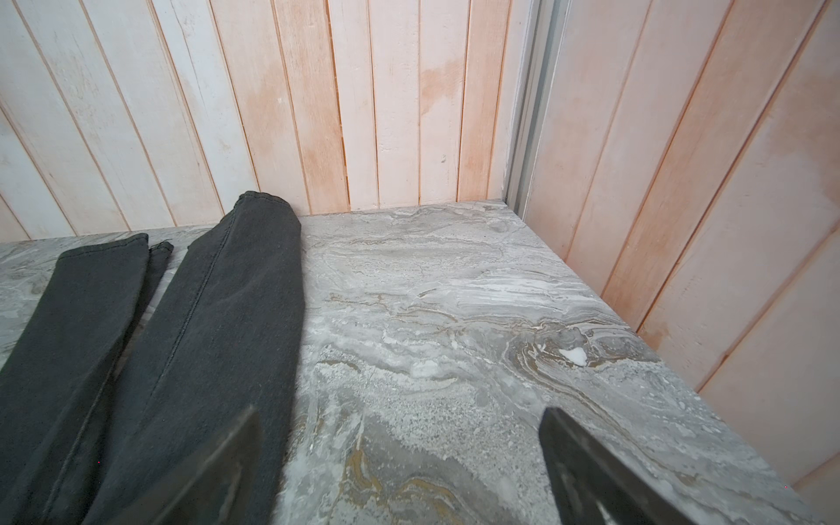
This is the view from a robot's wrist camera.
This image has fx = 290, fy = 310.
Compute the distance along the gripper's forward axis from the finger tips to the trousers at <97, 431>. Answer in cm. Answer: 6.7 centimeters along the approach axis.
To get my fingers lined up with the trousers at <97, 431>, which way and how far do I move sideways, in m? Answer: That's 0.212 meters to the left.
